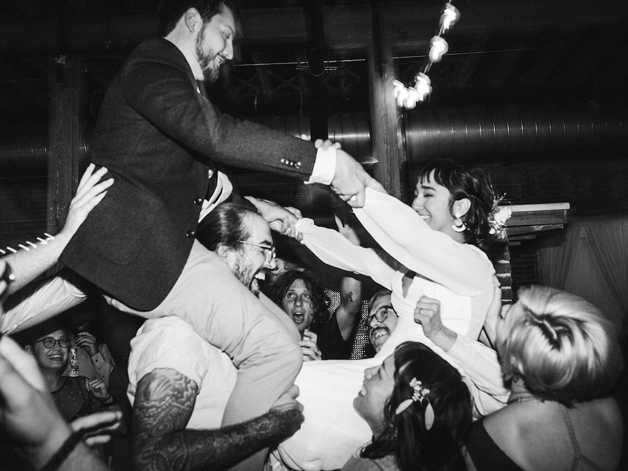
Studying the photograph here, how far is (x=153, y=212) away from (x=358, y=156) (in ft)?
17.6

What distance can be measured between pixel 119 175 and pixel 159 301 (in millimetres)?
412

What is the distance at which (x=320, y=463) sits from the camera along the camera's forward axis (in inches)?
75.3

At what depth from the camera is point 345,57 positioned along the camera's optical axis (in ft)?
17.0

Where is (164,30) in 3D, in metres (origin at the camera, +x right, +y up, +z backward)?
(-0.55, 0.76, -1.81)

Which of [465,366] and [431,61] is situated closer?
[465,366]

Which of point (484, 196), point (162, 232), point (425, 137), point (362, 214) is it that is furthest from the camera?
point (425, 137)

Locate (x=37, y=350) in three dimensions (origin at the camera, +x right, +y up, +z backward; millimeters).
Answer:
(-2044, -847, -3628)

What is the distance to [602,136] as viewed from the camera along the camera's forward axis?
6.45 m

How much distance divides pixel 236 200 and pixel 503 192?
7.46m

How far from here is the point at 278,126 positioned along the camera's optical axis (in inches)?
257

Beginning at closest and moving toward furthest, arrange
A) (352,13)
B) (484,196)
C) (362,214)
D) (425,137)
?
(362,214)
(484,196)
(352,13)
(425,137)

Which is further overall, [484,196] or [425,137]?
[425,137]

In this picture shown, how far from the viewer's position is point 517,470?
1.70 metres

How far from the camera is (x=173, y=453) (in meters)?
1.43

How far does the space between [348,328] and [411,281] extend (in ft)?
6.05

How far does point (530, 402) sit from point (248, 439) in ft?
3.35

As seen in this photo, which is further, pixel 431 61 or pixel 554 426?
pixel 431 61

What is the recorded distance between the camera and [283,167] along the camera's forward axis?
1.51 meters

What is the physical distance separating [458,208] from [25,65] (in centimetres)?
562

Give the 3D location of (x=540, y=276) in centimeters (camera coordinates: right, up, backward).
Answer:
(401, -73, -883)

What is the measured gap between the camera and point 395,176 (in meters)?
3.66

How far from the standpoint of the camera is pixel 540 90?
22.9 feet
